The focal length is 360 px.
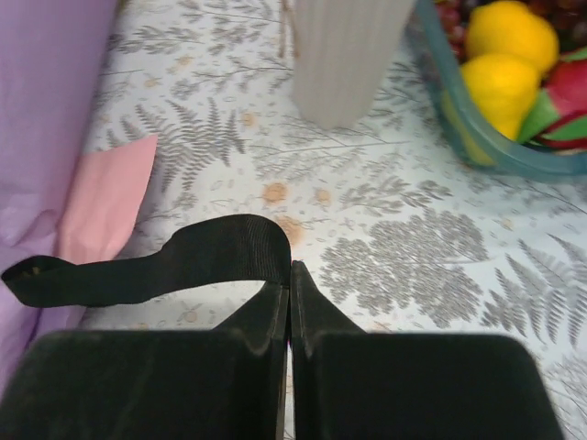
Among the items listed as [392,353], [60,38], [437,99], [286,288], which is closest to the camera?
[392,353]

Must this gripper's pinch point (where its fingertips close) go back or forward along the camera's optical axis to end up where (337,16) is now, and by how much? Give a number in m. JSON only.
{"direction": "forward", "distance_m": 0.072}

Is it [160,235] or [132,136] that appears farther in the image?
[132,136]

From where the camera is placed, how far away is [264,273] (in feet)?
0.435

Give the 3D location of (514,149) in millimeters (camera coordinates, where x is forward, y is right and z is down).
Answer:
(262, 161, -54)

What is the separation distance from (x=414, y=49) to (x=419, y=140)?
101mm

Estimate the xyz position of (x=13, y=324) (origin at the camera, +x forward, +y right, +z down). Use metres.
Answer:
(0.270, -0.213, 0.076)

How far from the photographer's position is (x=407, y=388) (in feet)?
0.101

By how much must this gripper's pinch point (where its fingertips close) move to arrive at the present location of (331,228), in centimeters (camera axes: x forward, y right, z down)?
(18.1, 3.6, -1.5)

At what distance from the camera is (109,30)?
1.138ft

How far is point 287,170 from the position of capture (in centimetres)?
34.3

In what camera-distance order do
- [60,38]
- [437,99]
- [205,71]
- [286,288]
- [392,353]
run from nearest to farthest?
[392,353]
[286,288]
[60,38]
[437,99]
[205,71]

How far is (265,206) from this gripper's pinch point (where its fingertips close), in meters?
0.189

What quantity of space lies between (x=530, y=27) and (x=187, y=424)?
0.402 metres

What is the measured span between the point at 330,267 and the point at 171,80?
0.808 feet

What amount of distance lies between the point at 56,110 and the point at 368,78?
0.836 ft

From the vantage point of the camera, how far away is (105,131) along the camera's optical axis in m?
0.350

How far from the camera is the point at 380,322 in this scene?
31.1 centimetres

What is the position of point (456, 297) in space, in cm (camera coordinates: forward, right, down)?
(31.8, 14.4, 6.5)

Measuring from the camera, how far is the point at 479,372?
1.24 inches

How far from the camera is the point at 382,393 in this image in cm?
3.0

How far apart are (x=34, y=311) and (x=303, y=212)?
235 mm

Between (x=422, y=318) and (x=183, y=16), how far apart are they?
0.389 meters

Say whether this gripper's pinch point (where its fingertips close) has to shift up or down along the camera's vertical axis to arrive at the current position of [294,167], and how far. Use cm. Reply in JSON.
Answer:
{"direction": "up", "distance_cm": 7.3}

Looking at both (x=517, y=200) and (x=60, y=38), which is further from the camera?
(x=517, y=200)

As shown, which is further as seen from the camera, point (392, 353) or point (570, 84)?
point (570, 84)

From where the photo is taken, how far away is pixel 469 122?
27.0 cm
